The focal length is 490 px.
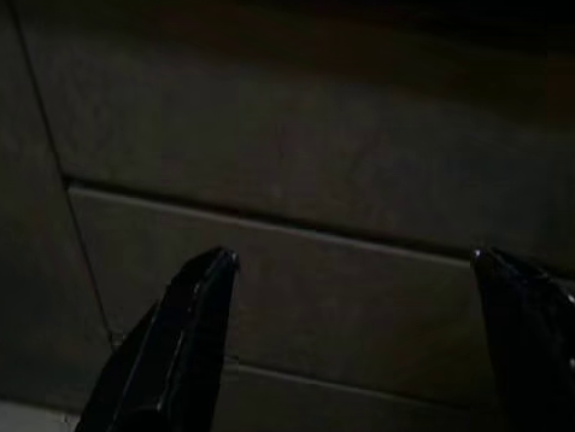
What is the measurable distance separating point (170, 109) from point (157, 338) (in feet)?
0.972

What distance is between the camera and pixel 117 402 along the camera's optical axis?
69 millimetres

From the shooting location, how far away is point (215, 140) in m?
0.362

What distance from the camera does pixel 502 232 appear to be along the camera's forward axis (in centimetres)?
36.5

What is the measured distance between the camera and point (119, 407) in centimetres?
6.9

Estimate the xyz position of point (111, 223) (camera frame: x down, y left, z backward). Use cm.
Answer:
(0.6, 15.3, -44.3)

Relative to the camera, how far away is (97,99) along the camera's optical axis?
0.360 meters

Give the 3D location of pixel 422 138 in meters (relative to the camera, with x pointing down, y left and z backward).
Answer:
(-0.053, -0.091, -0.326)

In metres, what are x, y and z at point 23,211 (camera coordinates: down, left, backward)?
(-0.004, 0.234, -0.456)

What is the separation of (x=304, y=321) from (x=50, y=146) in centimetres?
26.9

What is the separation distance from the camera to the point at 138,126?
369mm

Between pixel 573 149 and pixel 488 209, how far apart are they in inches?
2.78

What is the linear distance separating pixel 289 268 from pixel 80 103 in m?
0.210

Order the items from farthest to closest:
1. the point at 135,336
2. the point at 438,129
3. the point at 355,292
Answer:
the point at 355,292 > the point at 438,129 > the point at 135,336

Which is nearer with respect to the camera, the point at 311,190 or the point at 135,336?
the point at 135,336

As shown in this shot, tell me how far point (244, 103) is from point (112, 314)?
309 mm

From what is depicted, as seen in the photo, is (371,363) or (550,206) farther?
(371,363)

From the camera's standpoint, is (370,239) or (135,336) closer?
(135,336)

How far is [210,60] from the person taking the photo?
321mm

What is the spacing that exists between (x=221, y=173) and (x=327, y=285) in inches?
5.55

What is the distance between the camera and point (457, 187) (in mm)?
347

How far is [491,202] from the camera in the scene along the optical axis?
35.0 cm

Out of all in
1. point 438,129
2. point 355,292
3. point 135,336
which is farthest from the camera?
point 355,292
